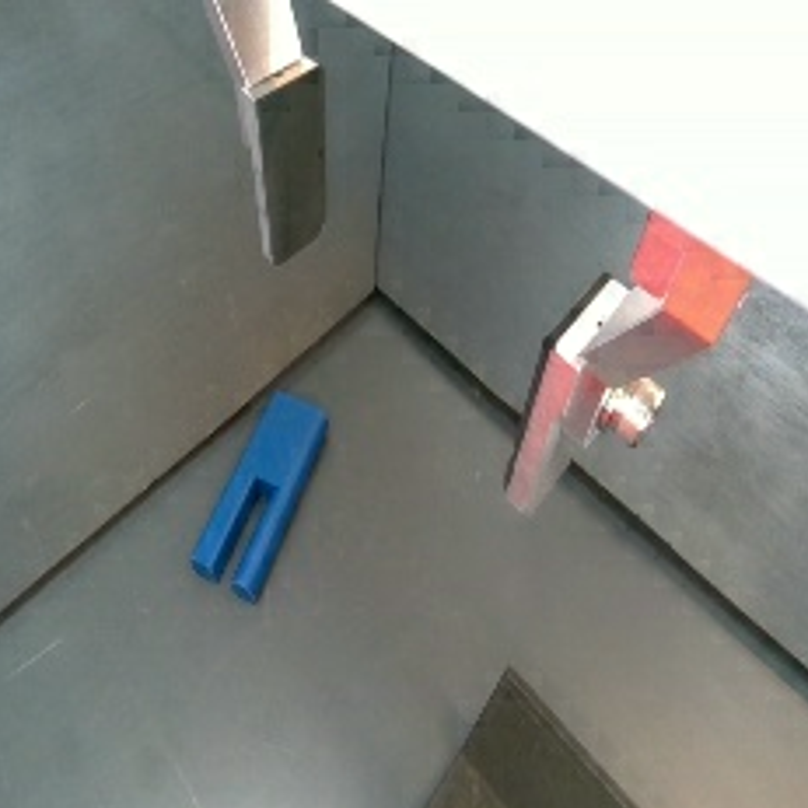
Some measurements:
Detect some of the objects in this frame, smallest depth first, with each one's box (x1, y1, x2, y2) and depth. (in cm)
- red object: [633, 213, 752, 350]; 8.5 cm
- blue plastic block: [192, 392, 329, 602]; 32.7 cm

